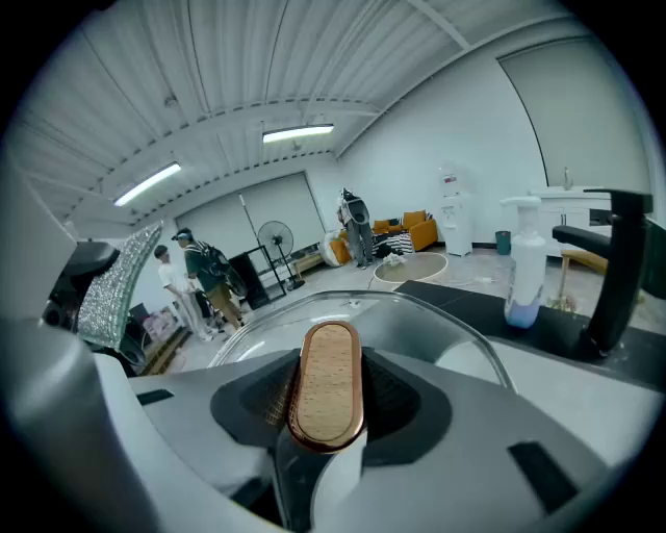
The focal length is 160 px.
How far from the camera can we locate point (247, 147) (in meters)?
2.218

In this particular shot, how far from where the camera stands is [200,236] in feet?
9.857

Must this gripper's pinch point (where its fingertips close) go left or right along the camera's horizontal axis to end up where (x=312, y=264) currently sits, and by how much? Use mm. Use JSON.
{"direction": "left", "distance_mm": 512}

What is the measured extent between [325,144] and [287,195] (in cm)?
157.2

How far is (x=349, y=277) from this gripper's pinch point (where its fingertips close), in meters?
2.660

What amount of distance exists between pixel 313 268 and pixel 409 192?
2898 mm

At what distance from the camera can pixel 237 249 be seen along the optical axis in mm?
3417

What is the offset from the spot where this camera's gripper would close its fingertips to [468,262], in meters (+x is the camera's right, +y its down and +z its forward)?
(1.787, -0.179, 1.588)

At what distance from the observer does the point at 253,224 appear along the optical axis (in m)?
3.472

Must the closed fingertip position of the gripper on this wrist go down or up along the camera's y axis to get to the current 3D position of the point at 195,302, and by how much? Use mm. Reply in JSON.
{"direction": "down", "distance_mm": 549}

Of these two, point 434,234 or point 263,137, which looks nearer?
point 263,137

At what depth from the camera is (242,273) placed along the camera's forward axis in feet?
8.491

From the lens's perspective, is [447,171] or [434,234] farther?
[434,234]

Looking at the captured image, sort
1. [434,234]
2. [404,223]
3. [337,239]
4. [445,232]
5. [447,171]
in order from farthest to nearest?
1. [337,239]
2. [404,223]
3. [434,234]
4. [445,232]
5. [447,171]

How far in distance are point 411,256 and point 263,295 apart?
2.591m

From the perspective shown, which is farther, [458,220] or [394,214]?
[394,214]

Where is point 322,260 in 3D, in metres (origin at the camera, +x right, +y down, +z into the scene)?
(-0.295, -0.284, 3.845)

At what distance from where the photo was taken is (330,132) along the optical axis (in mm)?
2721

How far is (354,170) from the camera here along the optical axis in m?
3.540

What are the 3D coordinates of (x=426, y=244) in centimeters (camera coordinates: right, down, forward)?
(157.6, -48.3, 243.6)

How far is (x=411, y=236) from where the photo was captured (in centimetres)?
232.8

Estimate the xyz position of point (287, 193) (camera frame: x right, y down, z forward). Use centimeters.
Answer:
(-117.3, -200.9, 363.7)

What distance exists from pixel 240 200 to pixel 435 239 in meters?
4.272

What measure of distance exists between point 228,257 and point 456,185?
4.637 metres

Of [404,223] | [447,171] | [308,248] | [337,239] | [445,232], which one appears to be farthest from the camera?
[308,248]

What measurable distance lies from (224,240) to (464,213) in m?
4.696

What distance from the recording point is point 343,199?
254.9 cm
